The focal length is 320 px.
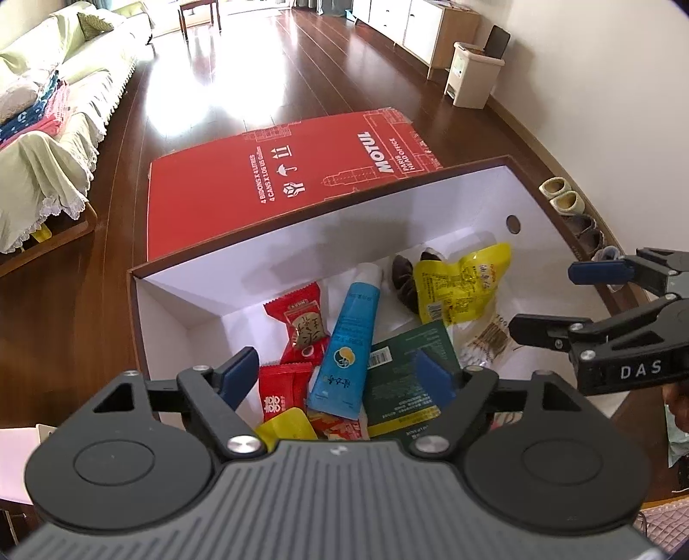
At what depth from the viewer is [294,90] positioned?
1693 mm

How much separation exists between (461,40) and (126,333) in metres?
2.43

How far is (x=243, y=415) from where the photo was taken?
253mm

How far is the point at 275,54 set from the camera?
78.21 inches

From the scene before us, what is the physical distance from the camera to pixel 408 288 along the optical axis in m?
0.29

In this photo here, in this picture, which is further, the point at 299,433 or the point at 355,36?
the point at 355,36

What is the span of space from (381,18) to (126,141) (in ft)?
6.97

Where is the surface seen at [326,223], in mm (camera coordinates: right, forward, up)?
(-10, 236, 38)

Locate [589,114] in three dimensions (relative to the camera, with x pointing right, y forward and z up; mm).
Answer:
(1280, 1119, 822)

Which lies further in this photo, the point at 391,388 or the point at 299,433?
the point at 391,388

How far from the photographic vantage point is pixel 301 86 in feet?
5.65

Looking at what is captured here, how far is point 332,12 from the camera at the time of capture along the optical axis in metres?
2.60

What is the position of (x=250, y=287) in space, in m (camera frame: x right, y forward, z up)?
(-0.076, 0.266, -0.011)

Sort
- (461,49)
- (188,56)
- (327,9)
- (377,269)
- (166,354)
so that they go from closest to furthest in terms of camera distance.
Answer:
1. (166,354)
2. (377,269)
3. (461,49)
4. (188,56)
5. (327,9)

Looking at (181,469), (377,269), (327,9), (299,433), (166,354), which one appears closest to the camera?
(181,469)

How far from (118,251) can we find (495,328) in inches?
51.60

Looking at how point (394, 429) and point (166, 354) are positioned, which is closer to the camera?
point (166, 354)

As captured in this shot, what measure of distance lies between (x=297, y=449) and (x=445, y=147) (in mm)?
1704

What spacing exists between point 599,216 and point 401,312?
1.70 metres

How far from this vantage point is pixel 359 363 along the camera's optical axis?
0.868 feet

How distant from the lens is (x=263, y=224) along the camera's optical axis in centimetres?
20.9

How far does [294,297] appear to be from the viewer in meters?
0.28

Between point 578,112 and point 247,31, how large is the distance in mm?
2798
